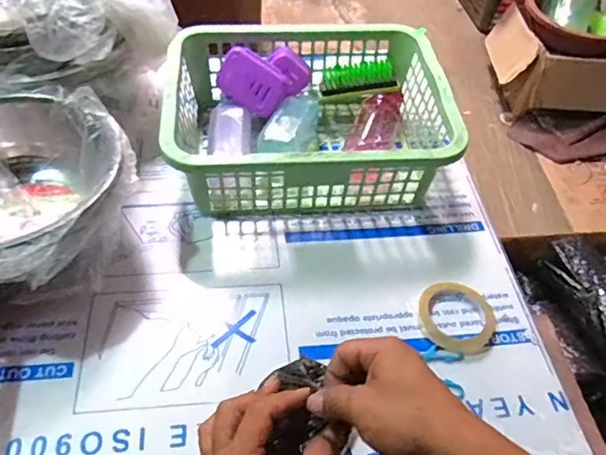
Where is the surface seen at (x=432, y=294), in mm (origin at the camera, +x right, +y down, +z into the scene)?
(175, 90, 712)

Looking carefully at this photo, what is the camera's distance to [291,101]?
0.817m

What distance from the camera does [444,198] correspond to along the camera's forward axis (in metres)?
0.826

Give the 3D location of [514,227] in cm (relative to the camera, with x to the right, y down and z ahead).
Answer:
(57.8, 0.1, 144.7)

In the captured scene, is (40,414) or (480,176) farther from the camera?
(480,176)

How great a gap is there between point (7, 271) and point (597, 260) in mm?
845

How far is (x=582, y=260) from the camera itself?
2.777 feet

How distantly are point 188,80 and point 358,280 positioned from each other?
409 millimetres

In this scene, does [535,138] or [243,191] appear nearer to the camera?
[243,191]

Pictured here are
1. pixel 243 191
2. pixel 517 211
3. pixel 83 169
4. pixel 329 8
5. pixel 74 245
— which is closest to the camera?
pixel 74 245

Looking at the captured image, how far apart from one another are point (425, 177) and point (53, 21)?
0.531m

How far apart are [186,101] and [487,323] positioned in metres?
0.542

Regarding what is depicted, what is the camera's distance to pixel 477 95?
1669 millimetres

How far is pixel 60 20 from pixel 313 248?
43.7 centimetres

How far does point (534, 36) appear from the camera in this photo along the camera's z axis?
1.548 meters

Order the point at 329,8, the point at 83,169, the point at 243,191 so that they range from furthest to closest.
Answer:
the point at 329,8 > the point at 243,191 > the point at 83,169

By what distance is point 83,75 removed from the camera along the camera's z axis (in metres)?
0.717

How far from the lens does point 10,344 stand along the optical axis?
62.0cm

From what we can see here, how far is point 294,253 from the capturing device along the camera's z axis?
741 millimetres

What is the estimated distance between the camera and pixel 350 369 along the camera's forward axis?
382 mm

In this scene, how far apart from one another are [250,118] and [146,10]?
212 mm

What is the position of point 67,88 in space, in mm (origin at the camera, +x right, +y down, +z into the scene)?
(-313, -185, 701)

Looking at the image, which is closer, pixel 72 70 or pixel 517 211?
pixel 72 70
